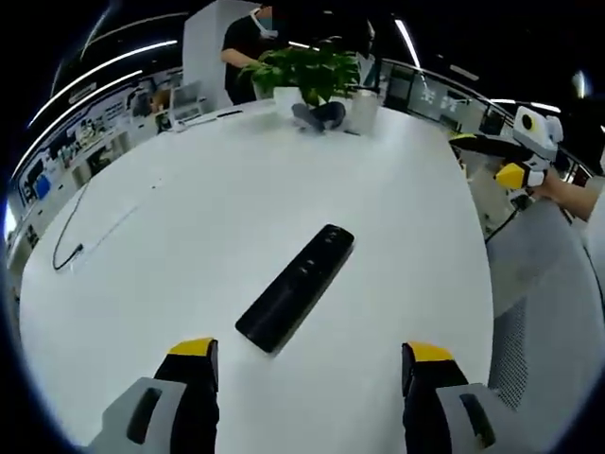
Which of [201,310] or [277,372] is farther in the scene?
[201,310]

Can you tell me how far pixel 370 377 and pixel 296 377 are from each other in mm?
62

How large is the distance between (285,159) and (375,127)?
1.543 ft

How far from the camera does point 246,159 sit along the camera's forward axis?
36.5cm

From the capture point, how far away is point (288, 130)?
51.0 centimetres

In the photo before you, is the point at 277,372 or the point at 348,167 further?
the point at 348,167

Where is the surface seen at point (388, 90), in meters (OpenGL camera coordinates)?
(2.174, 4.434, -4.224)

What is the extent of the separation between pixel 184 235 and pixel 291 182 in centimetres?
18.3

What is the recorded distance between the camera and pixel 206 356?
0.254ft

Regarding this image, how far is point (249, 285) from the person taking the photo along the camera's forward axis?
0.616 ft

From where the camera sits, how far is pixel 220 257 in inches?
8.10

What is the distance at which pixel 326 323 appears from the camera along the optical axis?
0.168m

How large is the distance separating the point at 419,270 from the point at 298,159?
0.300 m

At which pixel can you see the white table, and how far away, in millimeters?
(189, 227), 232 millimeters

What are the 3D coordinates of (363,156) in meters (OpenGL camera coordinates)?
(0.114, 0.195, -0.410)

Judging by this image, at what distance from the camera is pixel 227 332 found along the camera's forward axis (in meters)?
0.154

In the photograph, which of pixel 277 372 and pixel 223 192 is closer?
pixel 277 372

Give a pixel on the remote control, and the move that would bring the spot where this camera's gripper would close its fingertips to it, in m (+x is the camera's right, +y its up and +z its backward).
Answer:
(296, 287), offset (-0.012, 0.011, -0.051)

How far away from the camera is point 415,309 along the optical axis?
0.591ft
